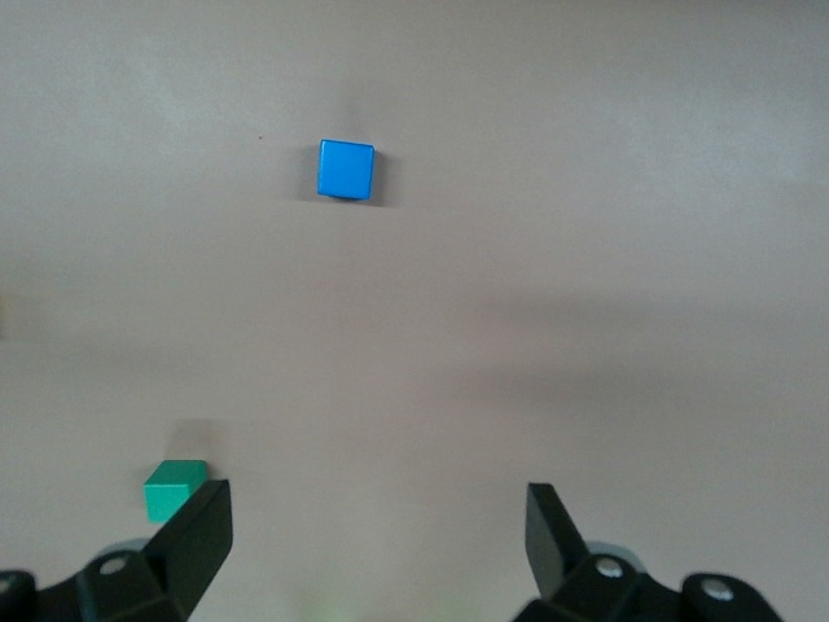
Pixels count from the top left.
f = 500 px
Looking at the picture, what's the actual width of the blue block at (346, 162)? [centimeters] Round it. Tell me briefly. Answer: Best guess: 5 cm.
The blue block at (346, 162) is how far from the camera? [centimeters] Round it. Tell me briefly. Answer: It's roughly 46 cm from the lens.
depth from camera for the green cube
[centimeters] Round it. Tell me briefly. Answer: 54 cm or so.
